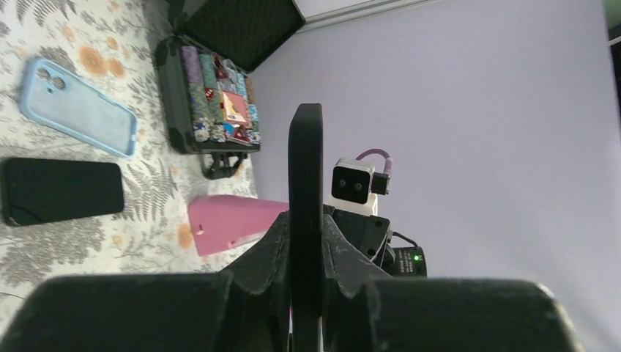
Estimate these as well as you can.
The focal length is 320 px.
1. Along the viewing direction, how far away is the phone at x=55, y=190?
35.4 cm
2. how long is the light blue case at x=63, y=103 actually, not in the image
15.1 cm
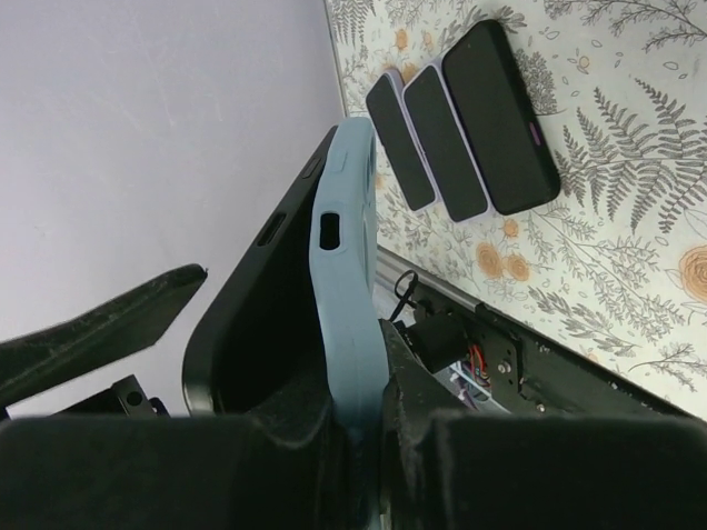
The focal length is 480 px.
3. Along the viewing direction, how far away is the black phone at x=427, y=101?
46.2 cm
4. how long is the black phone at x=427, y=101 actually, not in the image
14.7 cm
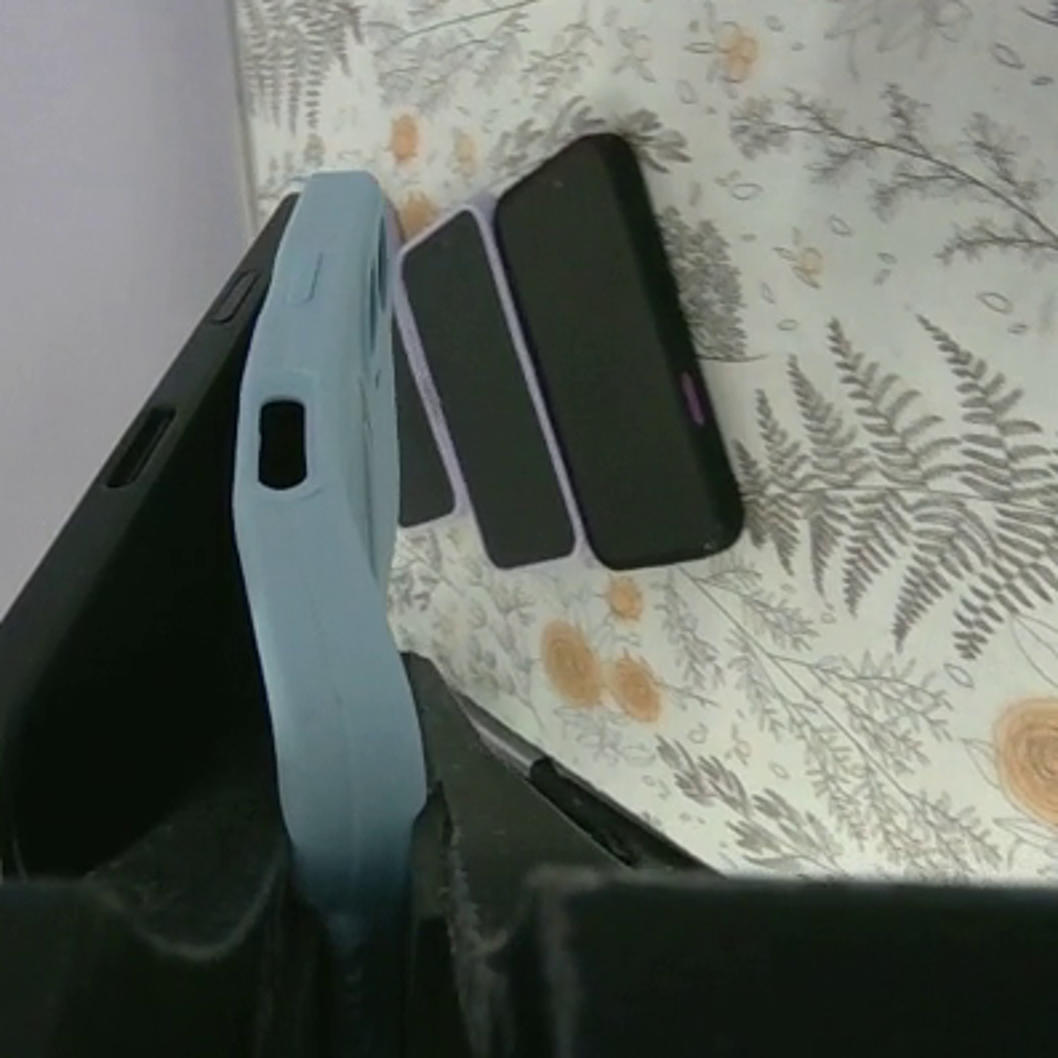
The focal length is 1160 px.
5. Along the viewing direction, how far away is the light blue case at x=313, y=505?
11.8 cm
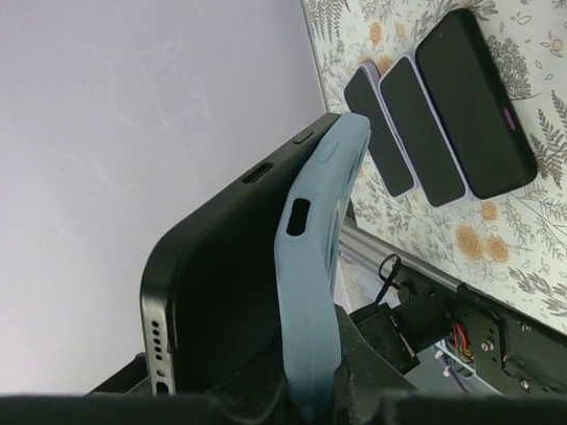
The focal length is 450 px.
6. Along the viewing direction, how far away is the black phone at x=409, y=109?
45.1 cm
